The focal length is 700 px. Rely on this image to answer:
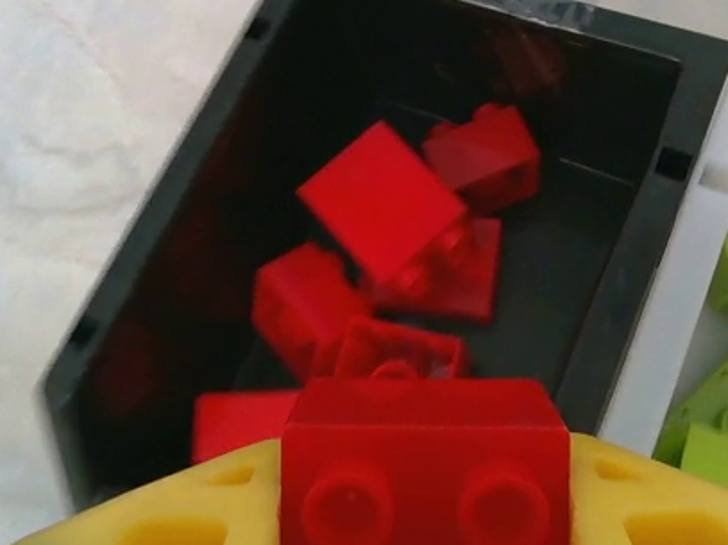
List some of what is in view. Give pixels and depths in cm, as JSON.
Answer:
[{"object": "red lego", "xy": [424, 488], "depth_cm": 7.0}, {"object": "white container", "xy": [689, 320], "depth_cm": 14.3}]

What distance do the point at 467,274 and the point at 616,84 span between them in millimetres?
71

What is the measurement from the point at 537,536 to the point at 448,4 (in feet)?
0.48

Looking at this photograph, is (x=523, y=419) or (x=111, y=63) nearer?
(x=523, y=419)

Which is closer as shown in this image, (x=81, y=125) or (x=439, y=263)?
(x=439, y=263)

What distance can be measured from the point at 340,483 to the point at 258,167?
5.72 inches

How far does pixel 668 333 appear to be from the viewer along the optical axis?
143 millimetres

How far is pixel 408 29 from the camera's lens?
19.8 cm

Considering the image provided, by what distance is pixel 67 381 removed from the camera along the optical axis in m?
0.17

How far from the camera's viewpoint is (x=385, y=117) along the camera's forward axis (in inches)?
10.01

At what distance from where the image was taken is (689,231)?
14.7 cm

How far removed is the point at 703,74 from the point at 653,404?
0.08 metres

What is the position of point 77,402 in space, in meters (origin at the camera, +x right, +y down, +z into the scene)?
(-0.068, 0.031, 0.175)

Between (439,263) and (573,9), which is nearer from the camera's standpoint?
(573,9)

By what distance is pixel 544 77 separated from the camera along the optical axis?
0.19 m

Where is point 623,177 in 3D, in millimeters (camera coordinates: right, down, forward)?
(86, -31, 225)

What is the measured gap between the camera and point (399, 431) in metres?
0.07

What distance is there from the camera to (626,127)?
194 mm
